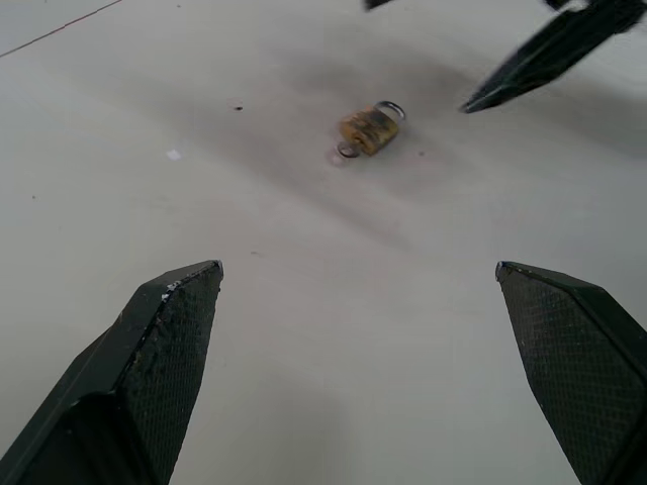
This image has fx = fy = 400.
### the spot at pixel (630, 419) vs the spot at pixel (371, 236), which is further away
The spot at pixel (371, 236)

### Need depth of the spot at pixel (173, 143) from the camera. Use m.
About 0.189 m

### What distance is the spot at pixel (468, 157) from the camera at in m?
About 0.225 m

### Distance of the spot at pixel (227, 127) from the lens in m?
About 0.202 m

